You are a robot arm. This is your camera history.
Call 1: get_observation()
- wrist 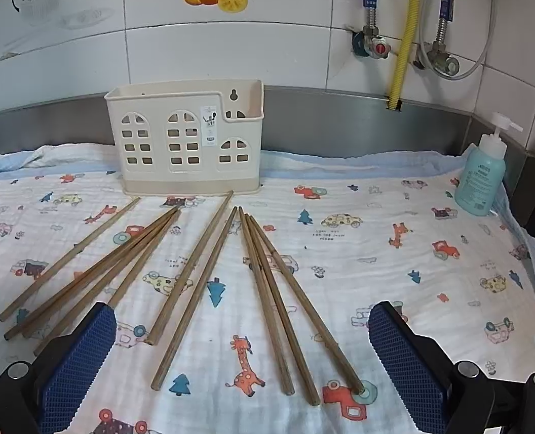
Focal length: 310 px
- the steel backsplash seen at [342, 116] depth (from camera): 494 mm.
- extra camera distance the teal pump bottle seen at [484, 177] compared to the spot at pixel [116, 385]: 194 mm.
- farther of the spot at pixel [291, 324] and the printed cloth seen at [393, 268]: The printed cloth seen at [393, 268].
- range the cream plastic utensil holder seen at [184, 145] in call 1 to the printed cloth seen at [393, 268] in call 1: 281 mm.
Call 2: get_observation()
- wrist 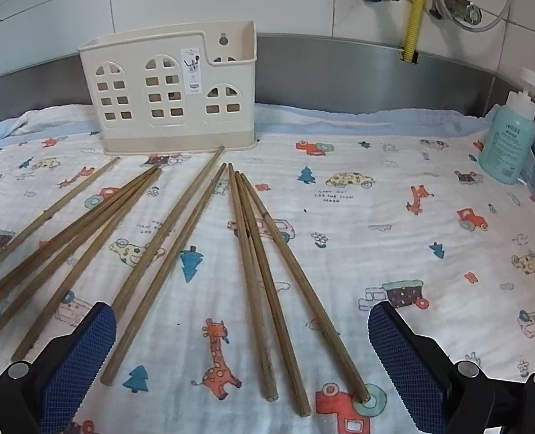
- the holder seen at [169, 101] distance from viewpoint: 306 mm.
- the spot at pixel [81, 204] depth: 279 mm.
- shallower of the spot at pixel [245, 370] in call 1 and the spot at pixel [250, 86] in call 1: The spot at pixel [245, 370] in call 1.
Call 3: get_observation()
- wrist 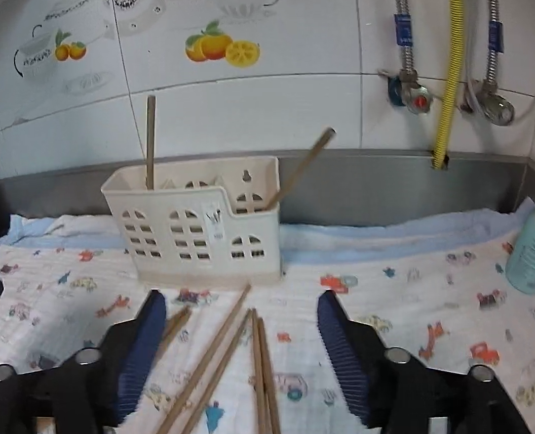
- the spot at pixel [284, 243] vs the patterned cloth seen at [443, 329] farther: The spot at pixel [284, 243].
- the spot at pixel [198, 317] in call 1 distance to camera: 256 mm.
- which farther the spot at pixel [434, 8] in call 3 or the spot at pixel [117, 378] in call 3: The spot at pixel [434, 8] in call 3.
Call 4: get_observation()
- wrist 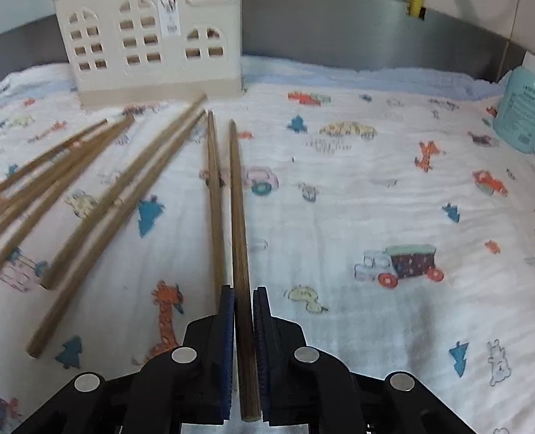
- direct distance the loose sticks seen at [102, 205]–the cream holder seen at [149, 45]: 173 mm.
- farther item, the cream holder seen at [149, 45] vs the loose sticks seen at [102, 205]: The cream holder.
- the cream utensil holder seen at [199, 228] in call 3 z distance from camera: 323 mm.
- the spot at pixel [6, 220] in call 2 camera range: 255 mm.
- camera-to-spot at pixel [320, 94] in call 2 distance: 440 mm.
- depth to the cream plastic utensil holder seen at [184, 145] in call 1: 364 mm.
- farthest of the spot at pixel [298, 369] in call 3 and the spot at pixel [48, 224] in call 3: The spot at pixel [48, 224] in call 3.
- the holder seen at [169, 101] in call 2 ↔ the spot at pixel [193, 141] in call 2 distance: 55 mm.
